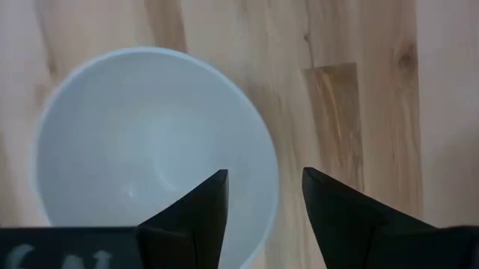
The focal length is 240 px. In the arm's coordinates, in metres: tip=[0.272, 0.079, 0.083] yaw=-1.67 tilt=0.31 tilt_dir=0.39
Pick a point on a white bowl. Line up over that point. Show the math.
White bowl: at (152, 122)
Spot straight below the gripper: (266, 167)
Offset right in the image ≈ -0.095 m
Offset up in the image ≈ 0.025 m
Image right, in the arm's axes = (cos(yaw), sin(yaw)) = (cos(-1.67), sin(-1.67)) = (-0.099, -0.995)
Image up, in the arm's axes = (-sin(yaw), cos(yaw)) = (0.995, -0.099)
Move = offset right × image right + offset up × image up = -0.095 × (-0.099, -0.995) + 0.025 × (0.995, -0.099) = (0.034, 0.092) m
Goal = tip + move = (0.272, 0.079) + (0.034, 0.092) = (0.306, 0.171) m
Distance to move = √(0.034² + 0.092²) = 0.098 m
Lined up before moving (within 0.02 m)? 0.098 ≥ 0.02, so no
